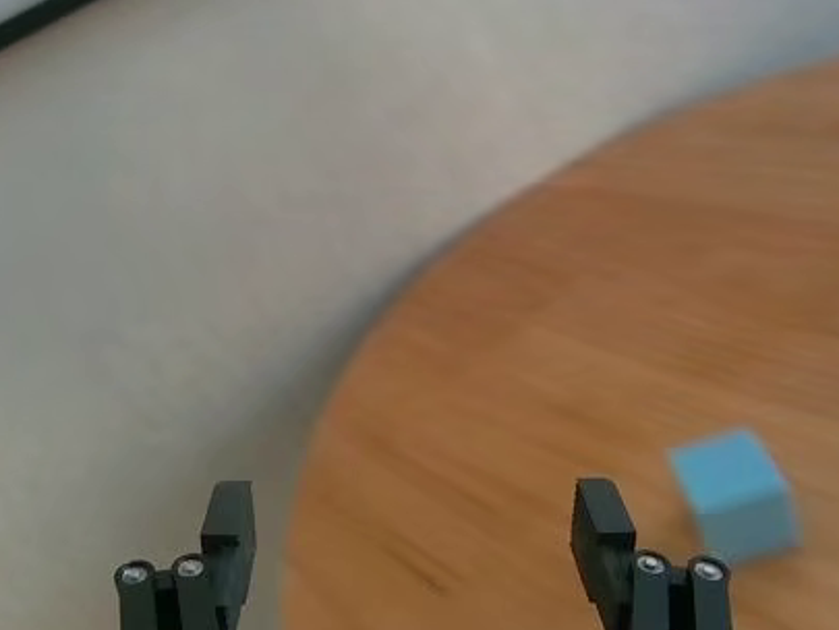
Set the gripper width for the block at (738, 494): how wide is it, in centimeters? -> 3.1 cm
